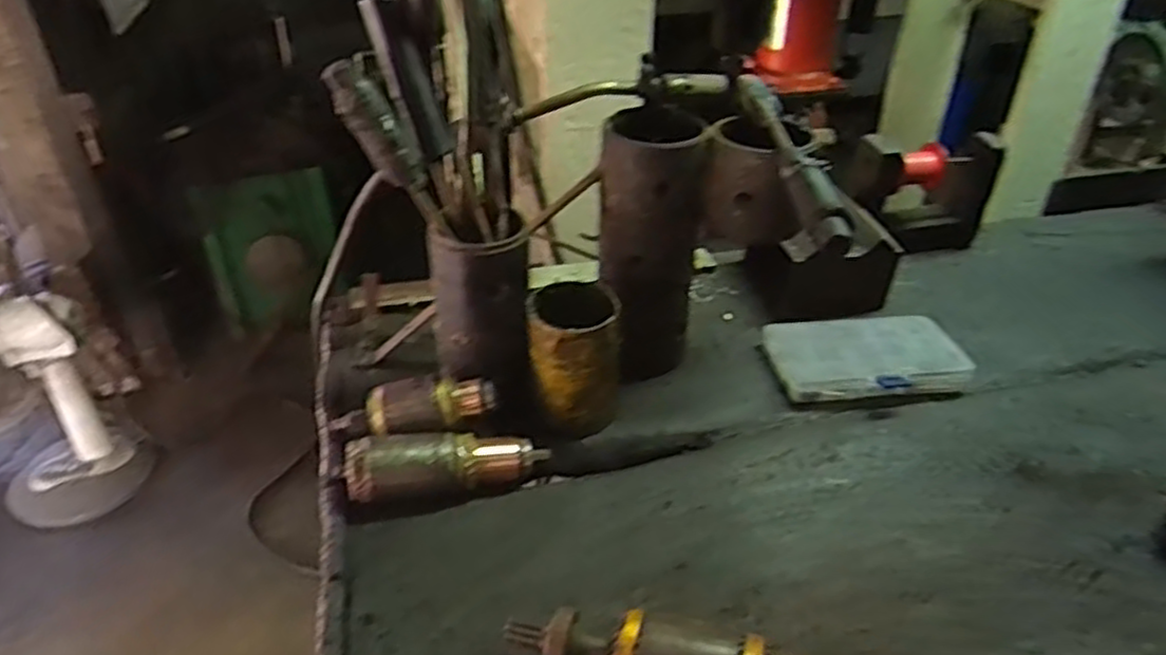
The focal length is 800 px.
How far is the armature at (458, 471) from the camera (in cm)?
62.8
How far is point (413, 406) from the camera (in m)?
0.635
